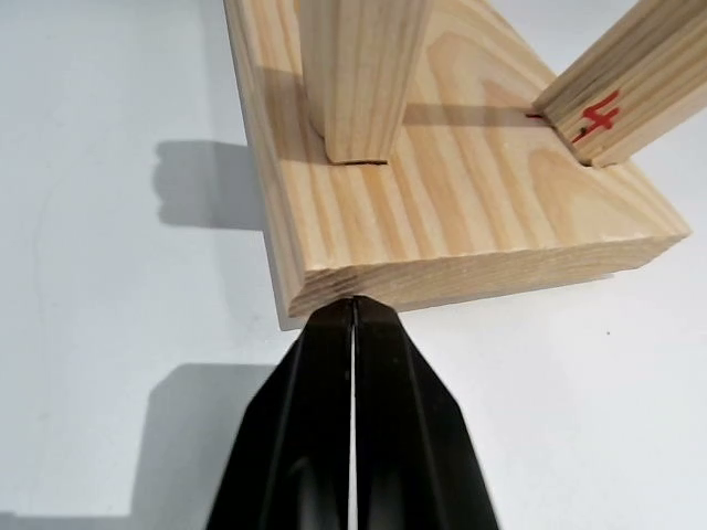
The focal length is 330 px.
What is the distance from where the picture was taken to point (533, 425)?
0.112 meters

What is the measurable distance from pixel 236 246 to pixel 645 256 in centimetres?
16.1

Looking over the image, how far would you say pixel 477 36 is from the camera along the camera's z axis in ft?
0.529

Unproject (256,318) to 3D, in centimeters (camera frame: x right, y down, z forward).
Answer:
(-3.2, 1.1, 11.1)

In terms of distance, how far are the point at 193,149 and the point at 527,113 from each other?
0.137 metres

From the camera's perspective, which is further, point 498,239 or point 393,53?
point 498,239

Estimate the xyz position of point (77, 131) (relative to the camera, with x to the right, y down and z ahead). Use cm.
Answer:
(-10.8, -6.0, 13.1)

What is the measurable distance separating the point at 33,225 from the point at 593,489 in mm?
202

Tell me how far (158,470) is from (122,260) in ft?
0.220

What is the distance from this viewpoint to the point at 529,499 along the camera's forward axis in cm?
10.2

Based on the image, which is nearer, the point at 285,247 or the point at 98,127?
the point at 285,247

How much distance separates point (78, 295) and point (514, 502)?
147 mm

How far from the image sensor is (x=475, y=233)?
0.327 ft

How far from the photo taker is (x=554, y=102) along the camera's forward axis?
0.423ft

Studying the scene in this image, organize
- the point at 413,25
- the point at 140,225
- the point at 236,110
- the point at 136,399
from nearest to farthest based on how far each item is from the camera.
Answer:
the point at 413,25 < the point at 136,399 < the point at 140,225 < the point at 236,110

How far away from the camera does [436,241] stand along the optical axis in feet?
0.311

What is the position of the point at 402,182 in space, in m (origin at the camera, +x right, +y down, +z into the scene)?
(0.015, -0.031, 0.102)

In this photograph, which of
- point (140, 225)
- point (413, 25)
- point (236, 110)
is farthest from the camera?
point (236, 110)

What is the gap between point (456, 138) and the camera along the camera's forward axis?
11.8 centimetres

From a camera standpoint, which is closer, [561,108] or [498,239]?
[498,239]

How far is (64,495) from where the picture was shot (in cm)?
8.2

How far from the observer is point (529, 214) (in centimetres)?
10.9

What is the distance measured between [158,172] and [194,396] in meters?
0.087
